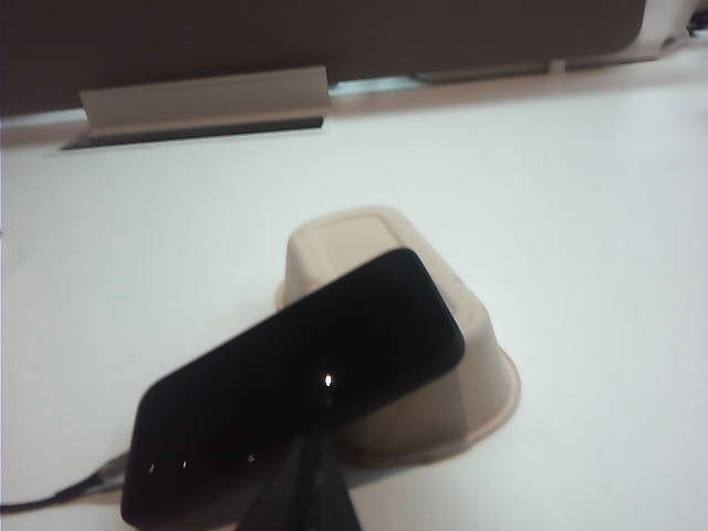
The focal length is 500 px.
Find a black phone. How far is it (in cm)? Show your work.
Pixel: (374, 334)
Edges: (128, 464), (442, 298)
Span in the image = √((442 - 128)² + (464 - 298)²) = 355 px
Actual span ≈ 16.2 cm
Distance from the camera = focal length × actual span / span in the image = 500 × 16.2 / 355 = 22.8 cm
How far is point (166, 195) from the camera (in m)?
0.54
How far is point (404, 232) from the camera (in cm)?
31.8
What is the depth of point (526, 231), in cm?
39.6
